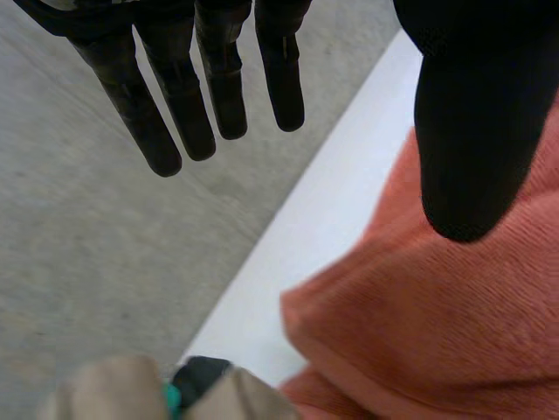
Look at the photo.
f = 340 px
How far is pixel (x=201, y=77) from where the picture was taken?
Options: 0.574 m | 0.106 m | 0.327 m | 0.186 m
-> 0.574 m
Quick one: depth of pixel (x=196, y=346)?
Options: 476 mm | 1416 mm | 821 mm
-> 476 mm
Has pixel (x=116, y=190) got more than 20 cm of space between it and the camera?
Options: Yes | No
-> Yes
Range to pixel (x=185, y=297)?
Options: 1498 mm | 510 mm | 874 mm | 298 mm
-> 510 mm
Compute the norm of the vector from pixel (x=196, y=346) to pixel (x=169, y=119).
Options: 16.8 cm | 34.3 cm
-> 34.3 cm
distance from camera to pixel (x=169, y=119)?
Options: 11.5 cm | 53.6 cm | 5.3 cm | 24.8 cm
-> 53.6 cm
